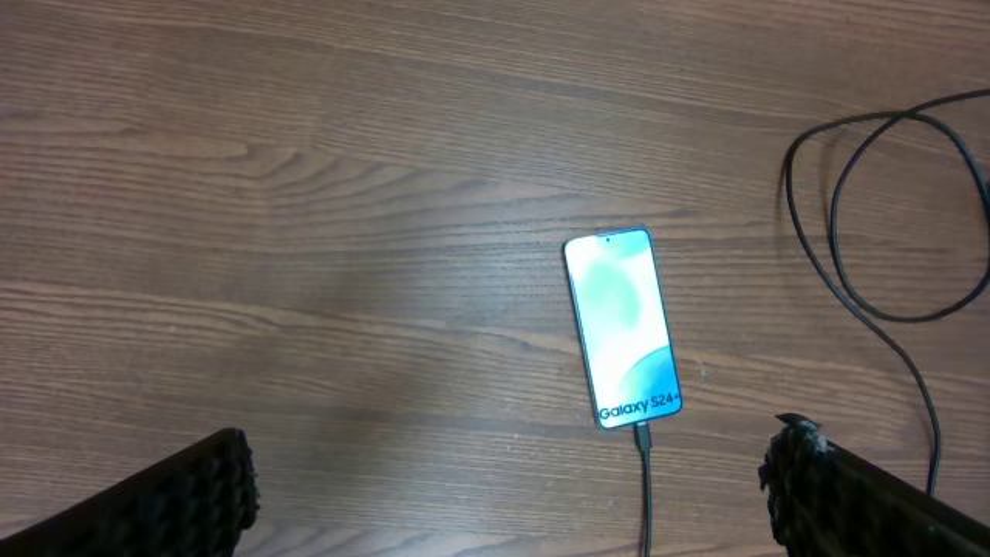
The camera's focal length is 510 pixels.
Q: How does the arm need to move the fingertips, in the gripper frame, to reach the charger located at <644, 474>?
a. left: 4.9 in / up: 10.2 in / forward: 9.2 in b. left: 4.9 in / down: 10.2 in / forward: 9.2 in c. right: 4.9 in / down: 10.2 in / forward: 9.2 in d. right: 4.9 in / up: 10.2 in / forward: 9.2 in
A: c
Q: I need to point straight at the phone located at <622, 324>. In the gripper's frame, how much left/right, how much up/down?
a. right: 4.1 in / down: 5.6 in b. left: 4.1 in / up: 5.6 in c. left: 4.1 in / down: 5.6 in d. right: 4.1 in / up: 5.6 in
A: a
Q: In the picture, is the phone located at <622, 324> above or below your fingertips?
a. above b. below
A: a
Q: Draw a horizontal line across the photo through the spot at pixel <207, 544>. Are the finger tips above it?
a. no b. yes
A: b
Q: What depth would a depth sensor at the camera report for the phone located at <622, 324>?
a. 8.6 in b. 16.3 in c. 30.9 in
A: b
